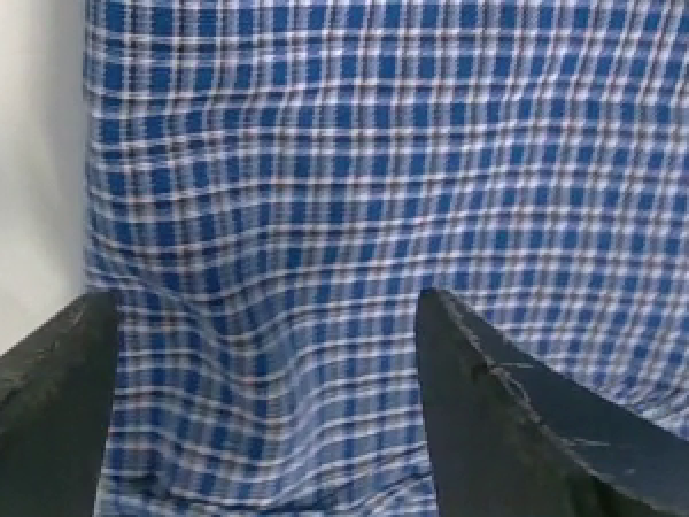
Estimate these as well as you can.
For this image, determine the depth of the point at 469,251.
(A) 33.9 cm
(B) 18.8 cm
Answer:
(B)
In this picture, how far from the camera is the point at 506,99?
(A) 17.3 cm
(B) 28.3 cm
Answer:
(A)
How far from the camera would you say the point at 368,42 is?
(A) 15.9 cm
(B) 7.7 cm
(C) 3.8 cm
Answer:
(A)
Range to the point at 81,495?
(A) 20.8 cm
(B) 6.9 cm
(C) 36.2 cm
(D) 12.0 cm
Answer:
(D)
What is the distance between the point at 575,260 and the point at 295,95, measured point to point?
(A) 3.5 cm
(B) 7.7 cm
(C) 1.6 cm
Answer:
(B)
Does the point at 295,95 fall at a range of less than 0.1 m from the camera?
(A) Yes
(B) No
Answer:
(B)
